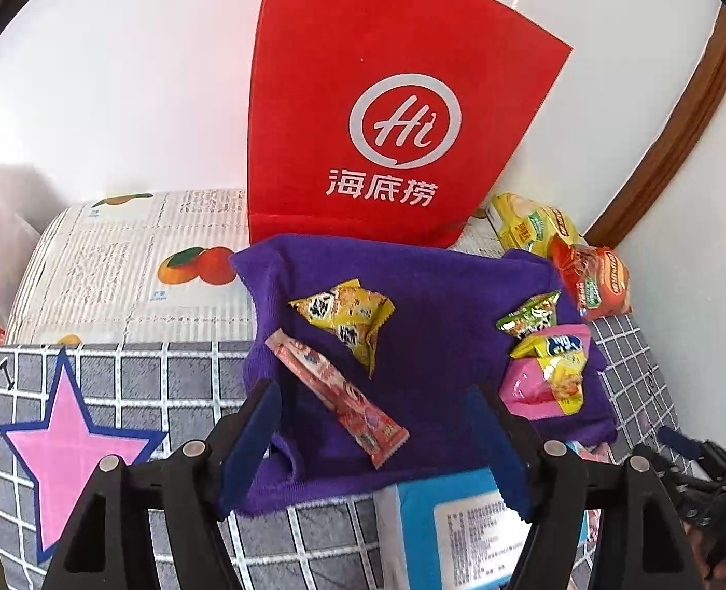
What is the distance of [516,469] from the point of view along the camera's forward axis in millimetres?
66

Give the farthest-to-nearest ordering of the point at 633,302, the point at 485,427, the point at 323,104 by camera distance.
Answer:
the point at 633,302 > the point at 323,104 > the point at 485,427

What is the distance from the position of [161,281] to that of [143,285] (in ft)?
0.063

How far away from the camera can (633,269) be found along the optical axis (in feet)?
1.676

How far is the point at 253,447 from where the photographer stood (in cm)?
8.2

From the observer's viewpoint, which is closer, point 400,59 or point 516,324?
point 400,59

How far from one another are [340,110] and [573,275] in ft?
1.109

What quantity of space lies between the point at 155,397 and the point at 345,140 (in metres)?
0.239

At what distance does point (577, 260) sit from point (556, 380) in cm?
19.7

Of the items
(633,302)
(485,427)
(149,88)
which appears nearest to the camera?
(485,427)

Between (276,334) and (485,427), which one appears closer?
(485,427)

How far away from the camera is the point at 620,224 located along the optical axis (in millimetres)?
517

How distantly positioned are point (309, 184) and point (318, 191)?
0.034ft

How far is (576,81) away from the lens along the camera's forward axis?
28.8 cm

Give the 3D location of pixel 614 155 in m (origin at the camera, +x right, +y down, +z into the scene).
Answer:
(0.459, -0.262, 0.409)

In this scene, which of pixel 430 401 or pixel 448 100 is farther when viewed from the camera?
pixel 430 401

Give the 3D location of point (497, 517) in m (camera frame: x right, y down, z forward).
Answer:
(0.082, 0.138, 0.149)

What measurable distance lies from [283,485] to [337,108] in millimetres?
240

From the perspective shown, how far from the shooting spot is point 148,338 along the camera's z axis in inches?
8.62

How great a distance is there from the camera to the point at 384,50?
0.158 metres

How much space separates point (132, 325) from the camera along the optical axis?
0.220 m

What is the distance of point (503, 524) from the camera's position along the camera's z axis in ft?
0.481

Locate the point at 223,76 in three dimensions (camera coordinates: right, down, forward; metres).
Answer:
(-0.139, -0.216, 0.239)
